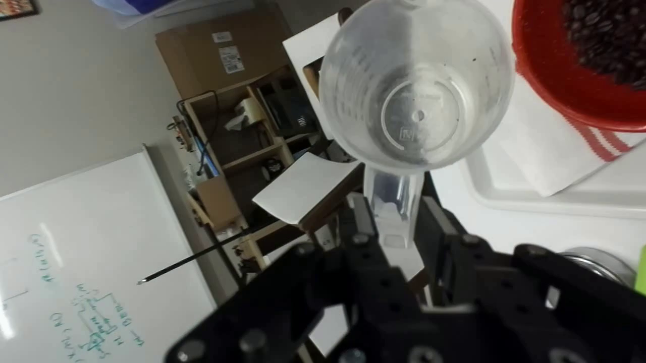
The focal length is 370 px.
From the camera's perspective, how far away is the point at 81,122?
213.7cm

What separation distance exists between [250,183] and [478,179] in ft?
5.615

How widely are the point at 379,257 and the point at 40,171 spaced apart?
2476 millimetres

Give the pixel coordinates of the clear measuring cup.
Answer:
(416, 101)

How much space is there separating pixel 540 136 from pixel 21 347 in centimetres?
237.9

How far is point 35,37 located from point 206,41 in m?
0.980

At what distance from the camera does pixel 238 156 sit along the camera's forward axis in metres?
2.053

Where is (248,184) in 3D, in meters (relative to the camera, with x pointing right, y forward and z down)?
(-0.417, 2.082, 0.013)

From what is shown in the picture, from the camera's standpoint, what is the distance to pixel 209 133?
202.5 cm

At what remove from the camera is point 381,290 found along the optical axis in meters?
0.095

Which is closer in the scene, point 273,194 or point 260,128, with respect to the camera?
point 273,194

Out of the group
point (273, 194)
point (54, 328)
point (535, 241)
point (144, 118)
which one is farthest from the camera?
point (144, 118)

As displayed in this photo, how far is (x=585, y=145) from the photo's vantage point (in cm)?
37.1

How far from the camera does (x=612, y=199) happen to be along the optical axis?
0.367 meters

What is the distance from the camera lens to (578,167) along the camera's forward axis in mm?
386

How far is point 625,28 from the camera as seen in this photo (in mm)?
294

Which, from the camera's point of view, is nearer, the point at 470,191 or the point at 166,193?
the point at 470,191

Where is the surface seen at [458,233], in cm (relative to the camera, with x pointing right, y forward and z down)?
(5.0, 13.5, 1.9)
